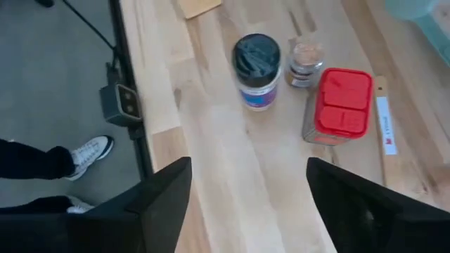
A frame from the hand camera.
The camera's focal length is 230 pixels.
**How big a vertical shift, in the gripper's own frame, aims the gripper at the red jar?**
Looks like 0.004 m up.

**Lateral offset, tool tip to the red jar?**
It comes to 0.094 m to the right.

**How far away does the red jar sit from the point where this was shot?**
About 0.214 m.

